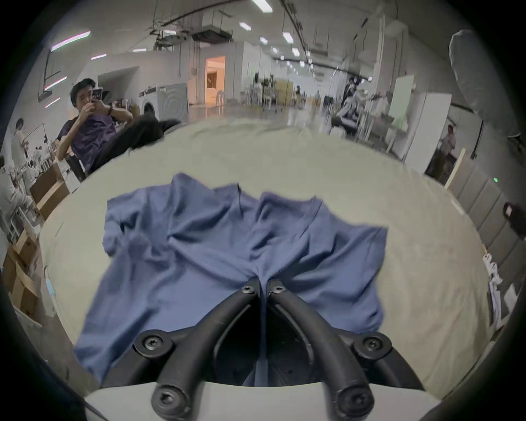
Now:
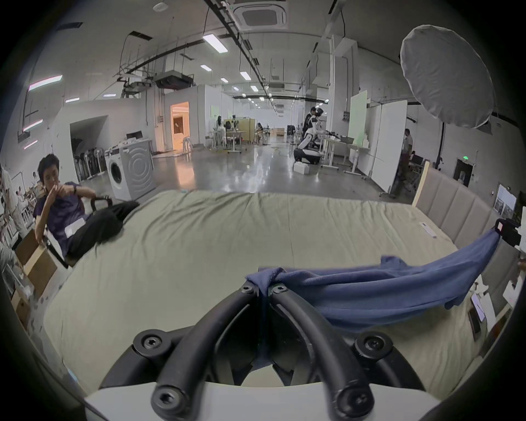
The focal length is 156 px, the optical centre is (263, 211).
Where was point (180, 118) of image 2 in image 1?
[214, 74]
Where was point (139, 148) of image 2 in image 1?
[176, 89]
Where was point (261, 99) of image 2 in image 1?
[301, 64]
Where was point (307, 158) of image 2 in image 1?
[344, 127]
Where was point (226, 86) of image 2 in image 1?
[265, 46]
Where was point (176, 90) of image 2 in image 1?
[213, 44]
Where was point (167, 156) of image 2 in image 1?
[199, 108]
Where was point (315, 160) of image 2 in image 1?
[352, 132]
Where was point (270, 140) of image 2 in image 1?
[305, 107]
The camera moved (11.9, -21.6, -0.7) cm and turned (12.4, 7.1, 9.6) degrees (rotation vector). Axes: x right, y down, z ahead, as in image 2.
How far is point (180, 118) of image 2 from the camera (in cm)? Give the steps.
Match in image 1: (214, 74)
Lens distortion: too large to triangulate
Depth ≈ 565.6 cm
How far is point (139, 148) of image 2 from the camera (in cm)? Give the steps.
Match in image 1: (176, 89)
Lens distortion: too large to triangulate
Depth ≈ 171.0 cm
